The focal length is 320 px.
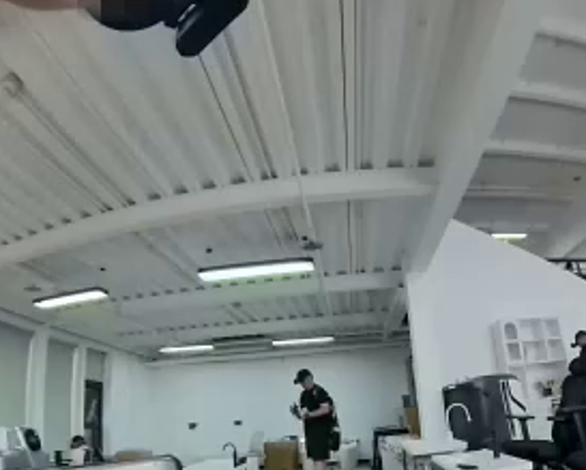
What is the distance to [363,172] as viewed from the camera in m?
2.433

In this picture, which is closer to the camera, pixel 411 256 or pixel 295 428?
pixel 411 256

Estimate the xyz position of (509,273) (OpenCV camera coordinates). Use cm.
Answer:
(288.7, 37.1, 376.5)

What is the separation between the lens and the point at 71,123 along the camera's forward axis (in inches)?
78.85

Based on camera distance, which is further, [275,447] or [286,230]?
[275,447]

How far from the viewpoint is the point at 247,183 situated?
8.465ft

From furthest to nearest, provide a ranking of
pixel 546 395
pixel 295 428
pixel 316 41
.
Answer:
1. pixel 295 428
2. pixel 546 395
3. pixel 316 41

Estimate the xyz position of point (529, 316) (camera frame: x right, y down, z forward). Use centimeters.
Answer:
(305.4, 89.2, 343.0)

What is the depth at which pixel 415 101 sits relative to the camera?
193.8cm

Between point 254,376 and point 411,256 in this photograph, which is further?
point 254,376

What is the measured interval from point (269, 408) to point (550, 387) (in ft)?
14.193

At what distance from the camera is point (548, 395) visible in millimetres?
2891

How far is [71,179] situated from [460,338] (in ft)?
13.794

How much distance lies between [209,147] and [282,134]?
1.664 ft

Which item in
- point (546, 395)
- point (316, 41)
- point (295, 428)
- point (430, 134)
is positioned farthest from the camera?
point (295, 428)

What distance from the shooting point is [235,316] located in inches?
200.50

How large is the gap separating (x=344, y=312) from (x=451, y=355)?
2049 millimetres

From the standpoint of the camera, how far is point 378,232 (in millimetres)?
3223

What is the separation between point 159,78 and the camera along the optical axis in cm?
181.2

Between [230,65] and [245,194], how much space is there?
0.979 meters

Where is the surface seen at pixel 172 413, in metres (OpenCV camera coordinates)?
(-2.252, 3.003, 5.040)

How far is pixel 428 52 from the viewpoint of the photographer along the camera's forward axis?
1658 mm

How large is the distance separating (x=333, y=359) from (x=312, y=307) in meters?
1.039
